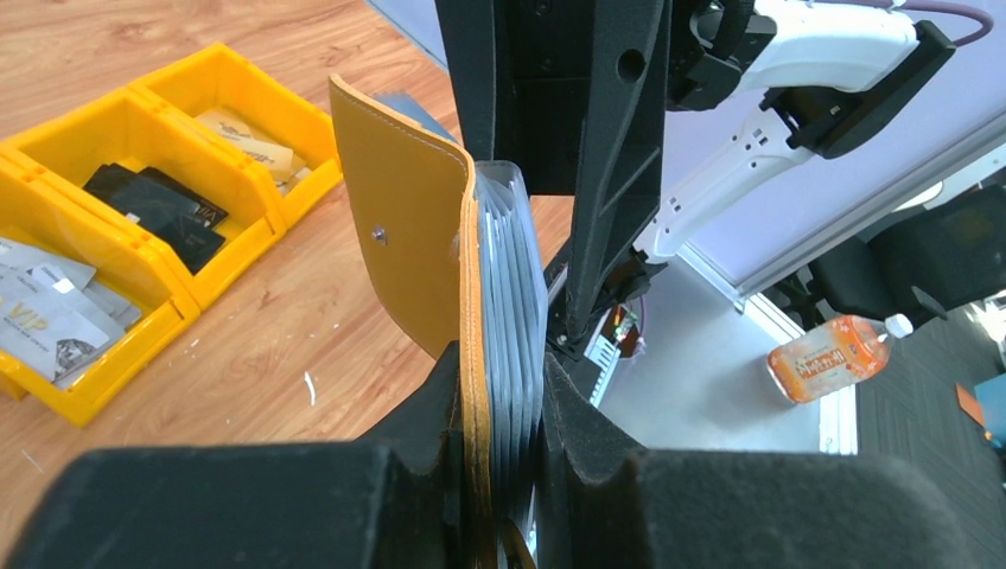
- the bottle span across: 9.6 cm
